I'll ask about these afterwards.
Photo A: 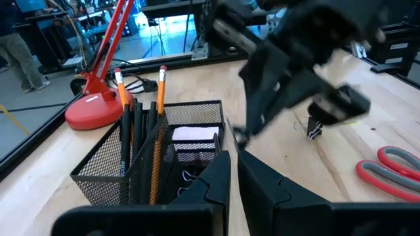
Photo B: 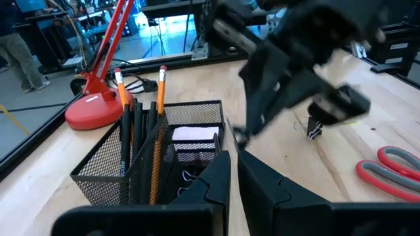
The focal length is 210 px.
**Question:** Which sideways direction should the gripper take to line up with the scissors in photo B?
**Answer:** right

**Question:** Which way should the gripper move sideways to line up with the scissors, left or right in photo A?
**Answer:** right

